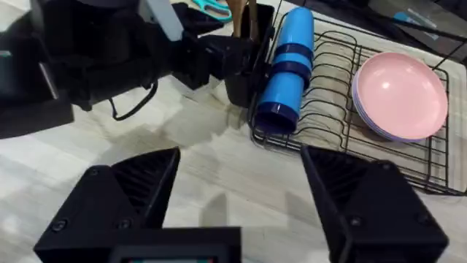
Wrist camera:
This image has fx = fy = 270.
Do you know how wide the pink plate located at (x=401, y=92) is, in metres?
approximately 0.171 metres
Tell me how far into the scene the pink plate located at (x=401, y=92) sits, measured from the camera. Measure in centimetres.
approximately 52.0 centimetres
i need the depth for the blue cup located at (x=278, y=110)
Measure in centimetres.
approximately 42.4 centimetres
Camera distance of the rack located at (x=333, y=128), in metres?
approximately 0.522 metres
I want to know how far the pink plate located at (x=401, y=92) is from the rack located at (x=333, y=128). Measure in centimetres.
approximately 15.2 centimetres
